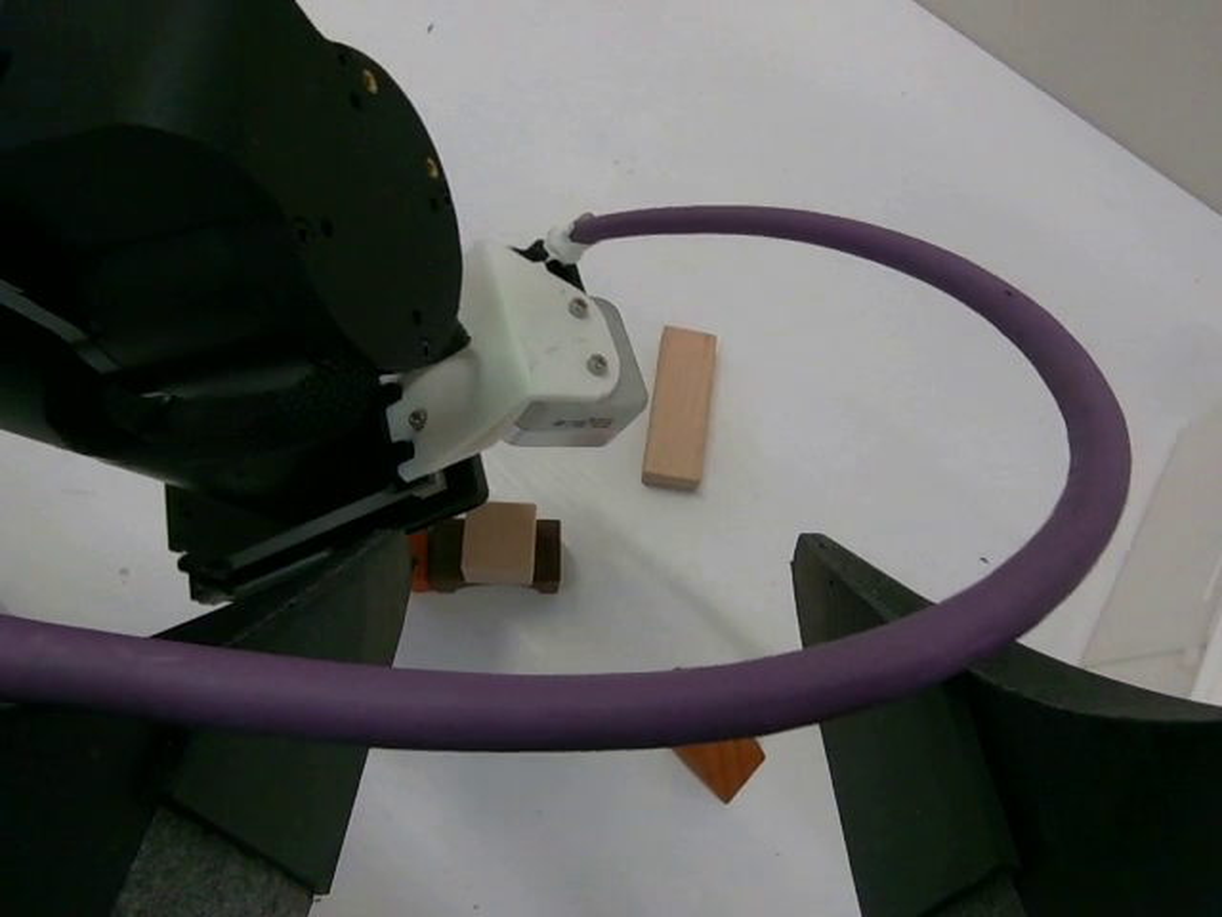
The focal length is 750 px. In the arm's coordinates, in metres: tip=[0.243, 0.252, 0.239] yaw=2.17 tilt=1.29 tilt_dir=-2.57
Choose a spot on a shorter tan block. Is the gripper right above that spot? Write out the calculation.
Shorter tan block: pixel (499, 535)
Where the gripper would land: (571, 684)
Error right in the image ≈ -0.034 m
Error up in the image ≈ 0.053 m
Image right, in the arm's axes = (cos(yaw), sin(yaw)) = (cos(2.17), sin(2.17)) = (-0.564, 0.826)
Image up, in the arm's axes = (-sin(yaw), cos(yaw)) = (-0.826, -0.564)
Move = error right × image right + error up × image up = -0.034 × (-0.564, 0.826) + 0.053 × (-0.826, -0.564) = (-0.025, -0.058) m
New position = tip + move = (0.243, 0.252) + (-0.025, -0.058) = (0.218, 0.194) m
Length of the move = √((-0.025)² + (-0.058)²) = 0.063 m
Lined up (within 0.02 m)? 0.063 ≥ 0.02, so no
